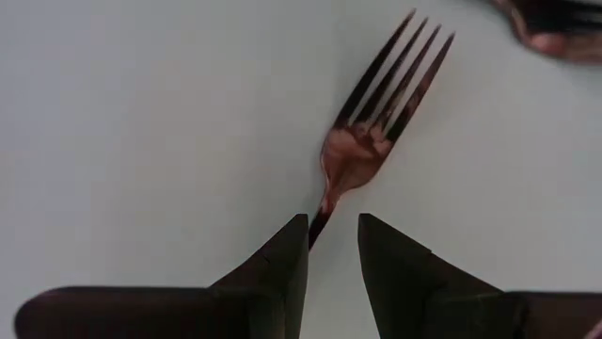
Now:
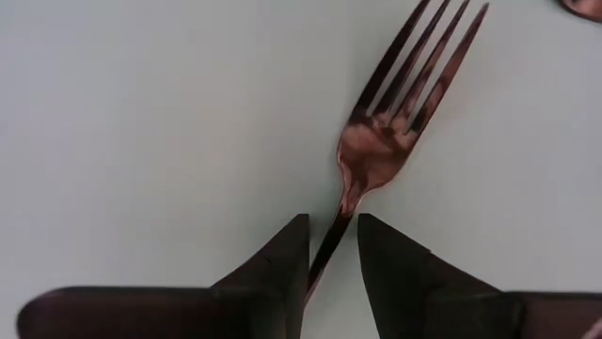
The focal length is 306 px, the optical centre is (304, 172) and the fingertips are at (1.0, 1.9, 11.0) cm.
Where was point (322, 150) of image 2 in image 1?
[308, 152]
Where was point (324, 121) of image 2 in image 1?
[311, 125]
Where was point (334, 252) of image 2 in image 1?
[316, 246]
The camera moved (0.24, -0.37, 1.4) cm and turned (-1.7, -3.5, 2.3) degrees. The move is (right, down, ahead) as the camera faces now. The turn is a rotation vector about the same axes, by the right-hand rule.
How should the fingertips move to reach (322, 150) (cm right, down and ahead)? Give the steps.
In image 1: (308, 152)
Lens distortion: small
Corrected for the turn = (308, 152) rotated by (1.7, 3.5, -2.3) degrees = (326, 142)
Parallax in y = 142 - 150 = -8 px, too small to triangulate
Depth ≈ 11.2 cm
Right of the camera = (x - centre x) * depth / focal length = (322 - 304) * 11.2 / 306 = 0.7 cm
Down from the camera = (y - centre y) * depth / focal length = (150 - 172) * 11.2 / 306 = -0.8 cm
Offset = (right, down, depth) - fingertips = (0.7, -0.8, 11.2) - (1.0, 1.9, 11.0) = (-0.3, -2.7, 0.2) cm
Between the fingers? no
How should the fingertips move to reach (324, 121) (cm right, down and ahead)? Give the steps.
In image 1: (311, 125)
Lens distortion: small
Corrected for the turn = (311, 125) rotated by (1.7, 3.5, -2.3) degrees = (328, 115)
Parallax in y = 115 - 121 = -6 px, too small to triangulate
Depth ≈ 11.1 cm
Right of the camera = (x - centre x) * depth / focal length = (324 - 304) * 11.1 / 306 = 0.7 cm
Down from the camera = (y - centre y) * depth / focal length = (121 - 172) * 11.1 / 306 = -1.9 cm
Offset = (right, down, depth) - fingertips = (0.7, -1.9, 11.1) - (1.0, 1.9, 11.0) = (-0.3, -3.8, 0.1) cm
Between the fingers? no
